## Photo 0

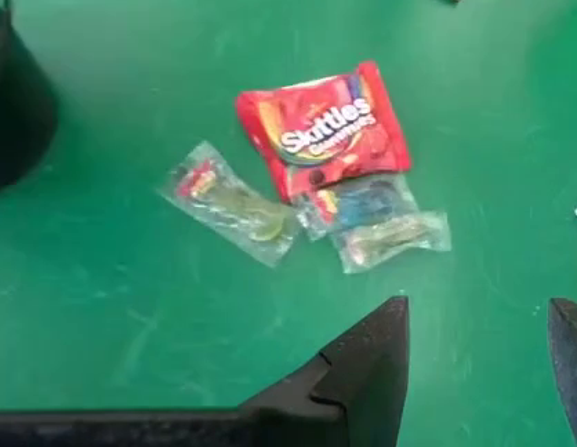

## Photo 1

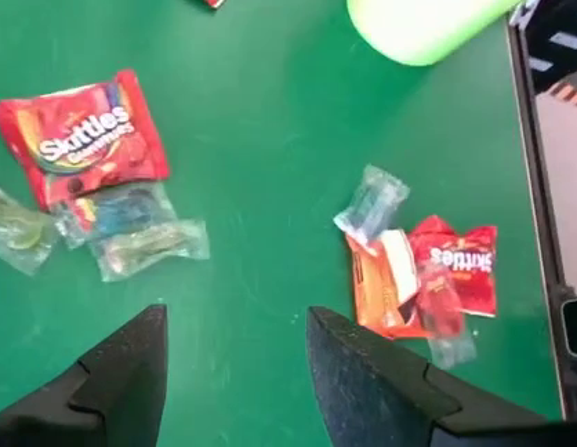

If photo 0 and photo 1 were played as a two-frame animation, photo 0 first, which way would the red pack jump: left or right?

left

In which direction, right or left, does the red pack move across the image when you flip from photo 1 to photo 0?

right

